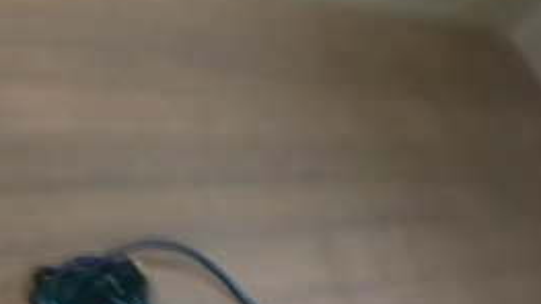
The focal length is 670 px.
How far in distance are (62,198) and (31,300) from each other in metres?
0.081

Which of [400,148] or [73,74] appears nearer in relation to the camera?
[73,74]

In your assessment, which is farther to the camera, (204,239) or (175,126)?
(175,126)

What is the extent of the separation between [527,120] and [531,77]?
12.4cm

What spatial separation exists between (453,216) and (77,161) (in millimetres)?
392

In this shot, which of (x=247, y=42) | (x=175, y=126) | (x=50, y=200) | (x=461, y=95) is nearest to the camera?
(x=50, y=200)

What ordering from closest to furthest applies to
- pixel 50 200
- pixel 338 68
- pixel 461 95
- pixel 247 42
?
pixel 50 200 < pixel 247 42 < pixel 338 68 < pixel 461 95

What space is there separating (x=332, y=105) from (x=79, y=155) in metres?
0.298

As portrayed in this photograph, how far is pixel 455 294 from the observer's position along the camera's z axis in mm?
622

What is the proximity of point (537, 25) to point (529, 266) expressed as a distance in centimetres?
45.1

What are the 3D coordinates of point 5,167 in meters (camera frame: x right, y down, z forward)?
(-0.178, 0.011, 0.428)

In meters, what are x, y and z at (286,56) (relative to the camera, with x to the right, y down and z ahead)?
(0.014, -0.098, 0.695)

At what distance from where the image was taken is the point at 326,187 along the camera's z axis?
0.607 meters

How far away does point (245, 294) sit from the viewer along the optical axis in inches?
19.03

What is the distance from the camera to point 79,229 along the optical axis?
1.425 ft

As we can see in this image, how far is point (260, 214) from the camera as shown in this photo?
1.776 feet

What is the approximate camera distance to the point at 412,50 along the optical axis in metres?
0.857

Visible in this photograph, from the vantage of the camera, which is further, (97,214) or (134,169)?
(134,169)

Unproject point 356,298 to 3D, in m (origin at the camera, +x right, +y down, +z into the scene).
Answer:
(0.066, 0.117, 0.548)

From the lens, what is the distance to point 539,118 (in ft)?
3.079

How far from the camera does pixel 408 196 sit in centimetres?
66.9

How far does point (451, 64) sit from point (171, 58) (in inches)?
17.20

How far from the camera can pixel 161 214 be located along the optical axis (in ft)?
1.582
